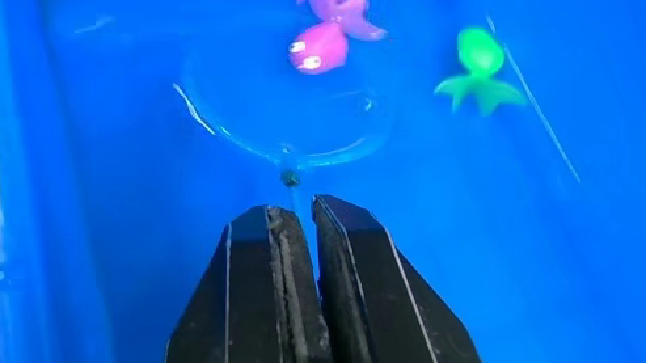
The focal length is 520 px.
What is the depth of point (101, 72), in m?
0.168
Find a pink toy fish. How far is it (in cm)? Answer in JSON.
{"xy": [337, 1], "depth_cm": 18.8}
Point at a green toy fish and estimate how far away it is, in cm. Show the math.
Position in the image: (480, 51)
Endpoints: (459, 47), (489, 114)
Apparent span = √((489 − 459)² + (114 − 47)²) = 73 px
True span ≈ 2.8 cm
Distance = focal length × true span / apparent span = 520 × 2.8 / 73 = 19.9 cm
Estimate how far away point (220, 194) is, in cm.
15.4
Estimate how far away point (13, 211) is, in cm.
8.6
